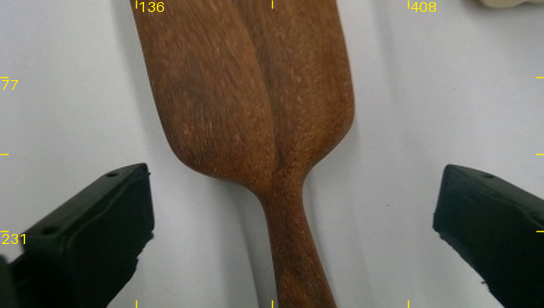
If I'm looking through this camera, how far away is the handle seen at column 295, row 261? ~12.4cm.
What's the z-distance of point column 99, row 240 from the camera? ~6.4cm.
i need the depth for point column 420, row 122 ~15.9cm.
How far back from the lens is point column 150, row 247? ~14.3cm.
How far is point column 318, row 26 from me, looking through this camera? ~11.8cm.
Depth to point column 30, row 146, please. ~14.2cm.
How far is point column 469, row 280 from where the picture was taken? ~15.4cm.
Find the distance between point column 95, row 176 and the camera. ~14.4cm.
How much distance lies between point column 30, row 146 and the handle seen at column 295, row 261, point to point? ~14.1cm.
